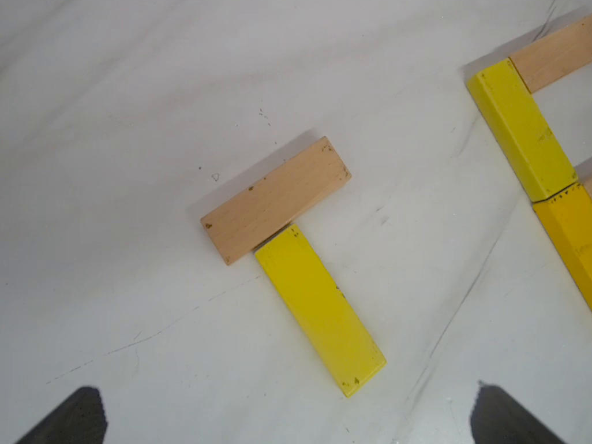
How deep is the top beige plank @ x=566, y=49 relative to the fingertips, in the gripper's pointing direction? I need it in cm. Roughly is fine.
22
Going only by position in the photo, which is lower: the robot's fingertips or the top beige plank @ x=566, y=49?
The robot's fingertips
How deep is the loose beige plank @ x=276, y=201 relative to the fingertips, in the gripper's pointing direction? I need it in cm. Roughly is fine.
14
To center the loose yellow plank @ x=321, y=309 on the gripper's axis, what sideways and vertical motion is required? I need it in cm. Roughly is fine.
2 right; 7 down
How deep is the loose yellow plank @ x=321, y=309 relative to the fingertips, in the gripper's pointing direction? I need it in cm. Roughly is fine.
10
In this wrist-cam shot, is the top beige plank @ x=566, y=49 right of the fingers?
Yes
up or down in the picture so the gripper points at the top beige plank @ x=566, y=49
up
